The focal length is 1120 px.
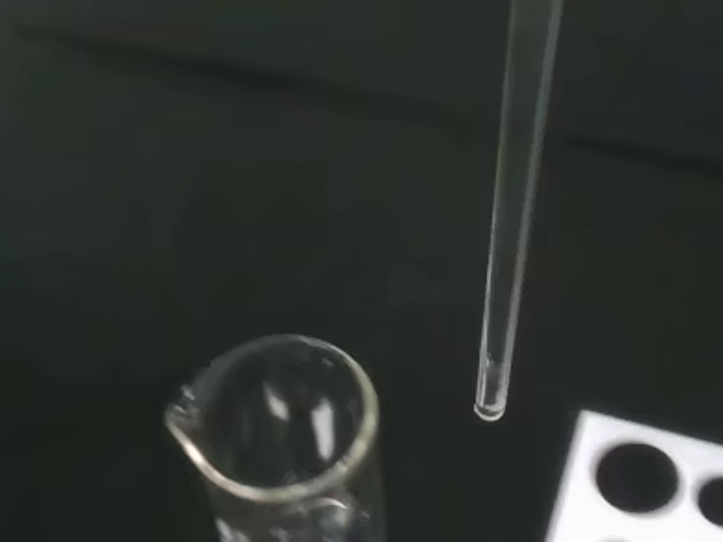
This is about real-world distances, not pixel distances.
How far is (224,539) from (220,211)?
8.93 inches

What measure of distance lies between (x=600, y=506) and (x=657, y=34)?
0.41m

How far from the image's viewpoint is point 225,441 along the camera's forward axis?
0.44m

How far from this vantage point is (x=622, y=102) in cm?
65.8

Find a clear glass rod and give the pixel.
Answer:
(524, 109)

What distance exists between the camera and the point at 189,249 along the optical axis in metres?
0.60

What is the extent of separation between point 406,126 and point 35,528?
0.979ft

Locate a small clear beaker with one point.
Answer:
(283,474)

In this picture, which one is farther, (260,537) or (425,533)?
(425,533)

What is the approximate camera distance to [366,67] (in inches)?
27.41

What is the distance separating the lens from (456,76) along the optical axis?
684mm

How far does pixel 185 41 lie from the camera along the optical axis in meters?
0.72

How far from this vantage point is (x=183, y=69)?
706mm

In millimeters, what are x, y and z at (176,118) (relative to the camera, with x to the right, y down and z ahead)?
(-109, -90, 673)

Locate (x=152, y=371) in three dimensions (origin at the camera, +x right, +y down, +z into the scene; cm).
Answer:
(-9.9, 4.7, 54.8)

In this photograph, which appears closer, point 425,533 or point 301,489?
point 301,489

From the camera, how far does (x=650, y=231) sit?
1.923 ft

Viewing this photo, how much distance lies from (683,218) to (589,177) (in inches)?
2.25
